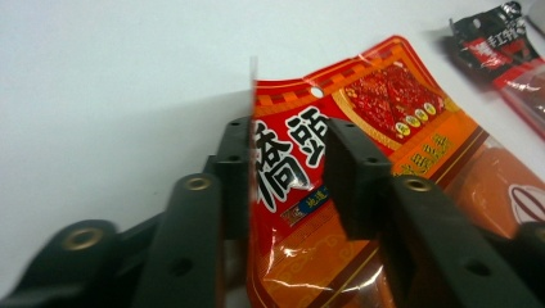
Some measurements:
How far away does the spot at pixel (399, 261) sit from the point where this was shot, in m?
0.067 m

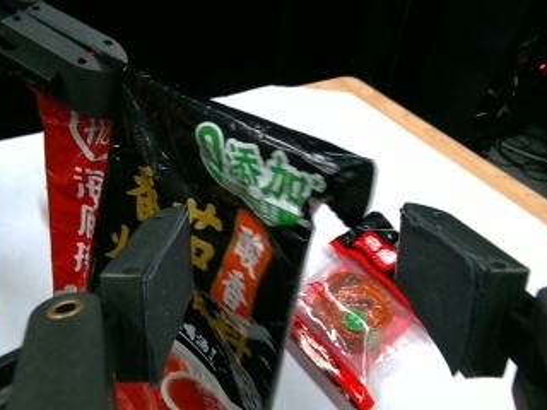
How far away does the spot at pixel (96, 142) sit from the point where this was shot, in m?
0.149 m

